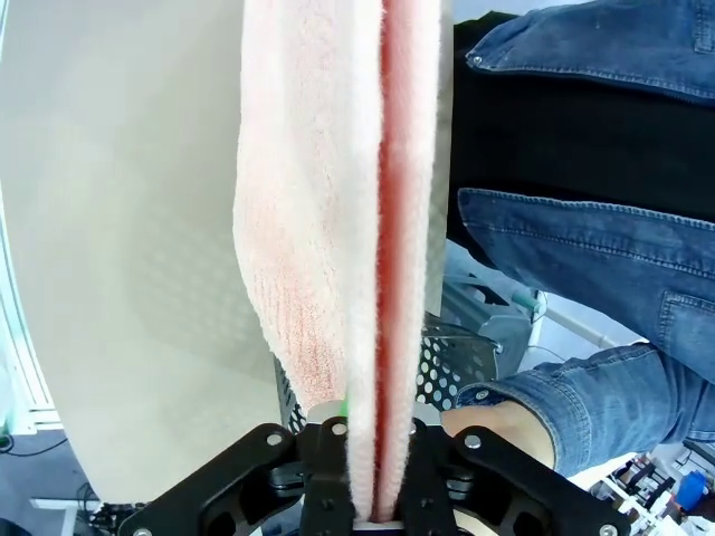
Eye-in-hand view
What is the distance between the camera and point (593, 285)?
About 38.2 centimetres
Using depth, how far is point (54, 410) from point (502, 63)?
About 90.1 centimetres
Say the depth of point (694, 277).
About 27.0 centimetres
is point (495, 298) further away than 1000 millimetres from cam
Yep
